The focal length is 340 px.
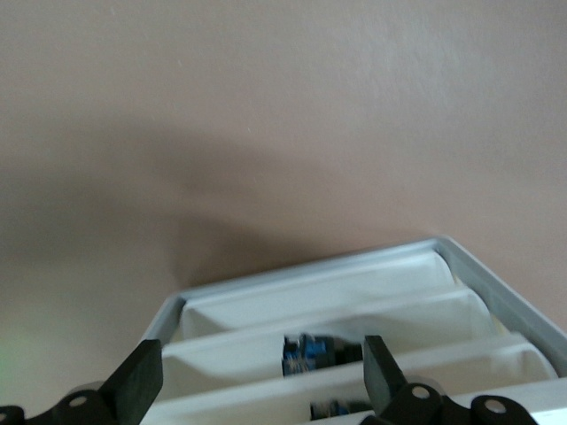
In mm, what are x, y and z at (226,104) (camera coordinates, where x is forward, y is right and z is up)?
(297, -52, 97)

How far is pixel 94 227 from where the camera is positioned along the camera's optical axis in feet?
1.114

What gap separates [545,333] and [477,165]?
0.546ft

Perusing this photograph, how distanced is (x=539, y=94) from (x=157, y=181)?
0.343m

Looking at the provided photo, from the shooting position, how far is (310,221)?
0.331 metres

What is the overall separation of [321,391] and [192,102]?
24.6cm

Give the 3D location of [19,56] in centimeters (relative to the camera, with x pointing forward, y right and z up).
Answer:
(28.9, -22.6, 13.6)

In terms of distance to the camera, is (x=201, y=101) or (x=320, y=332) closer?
(x=320, y=332)

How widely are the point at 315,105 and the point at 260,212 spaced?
4.31 inches

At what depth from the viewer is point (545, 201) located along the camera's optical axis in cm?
31.6

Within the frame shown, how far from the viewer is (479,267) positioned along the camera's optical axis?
0.844 ft

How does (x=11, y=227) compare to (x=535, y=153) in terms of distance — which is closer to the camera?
(x=535, y=153)

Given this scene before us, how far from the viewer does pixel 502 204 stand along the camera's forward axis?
1.045 ft

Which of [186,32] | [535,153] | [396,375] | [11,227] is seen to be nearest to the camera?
[396,375]

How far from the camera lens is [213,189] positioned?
32.3 cm

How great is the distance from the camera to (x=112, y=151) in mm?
314

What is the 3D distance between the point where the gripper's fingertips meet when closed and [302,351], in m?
0.098

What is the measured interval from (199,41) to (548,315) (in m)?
0.433

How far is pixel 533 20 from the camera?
0.269 metres

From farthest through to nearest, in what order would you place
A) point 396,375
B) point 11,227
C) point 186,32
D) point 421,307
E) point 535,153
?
1. point 11,227
2. point 535,153
3. point 186,32
4. point 421,307
5. point 396,375

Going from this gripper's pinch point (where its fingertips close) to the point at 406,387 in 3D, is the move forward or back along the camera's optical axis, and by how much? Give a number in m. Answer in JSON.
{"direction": "back", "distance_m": 0.056}

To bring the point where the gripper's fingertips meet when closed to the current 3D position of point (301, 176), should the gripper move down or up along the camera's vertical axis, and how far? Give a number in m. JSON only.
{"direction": "up", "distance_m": 0.099}

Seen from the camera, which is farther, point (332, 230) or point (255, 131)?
point (332, 230)

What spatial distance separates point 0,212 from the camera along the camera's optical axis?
13.25 inches

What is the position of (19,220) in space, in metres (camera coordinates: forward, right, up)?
(0.339, -0.265, -0.004)

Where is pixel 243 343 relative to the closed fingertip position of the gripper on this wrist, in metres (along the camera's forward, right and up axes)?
(0.103, -0.023, -0.037)
